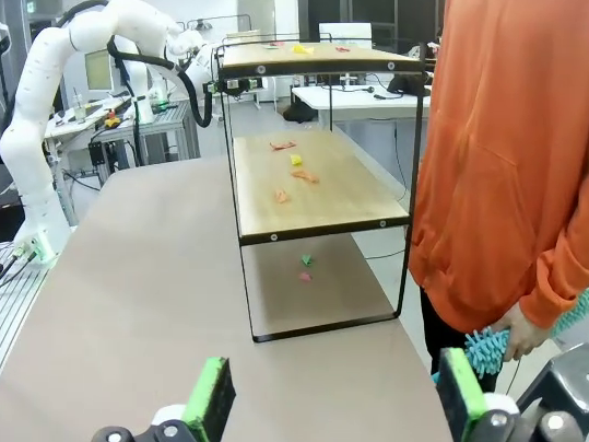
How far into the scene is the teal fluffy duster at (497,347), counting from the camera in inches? Its depth is about 24 inches.
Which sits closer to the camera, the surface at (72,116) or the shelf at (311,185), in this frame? The shelf at (311,185) is closer to the camera.
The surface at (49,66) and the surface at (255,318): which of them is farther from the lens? The surface at (49,66), by depth.
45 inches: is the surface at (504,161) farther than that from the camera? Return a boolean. False
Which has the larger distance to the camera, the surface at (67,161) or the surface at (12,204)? The more distant is the surface at (67,161).
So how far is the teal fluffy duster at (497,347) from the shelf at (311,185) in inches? About 17 inches, straight-line.
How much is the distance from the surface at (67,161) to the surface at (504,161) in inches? Approximately 107 inches.
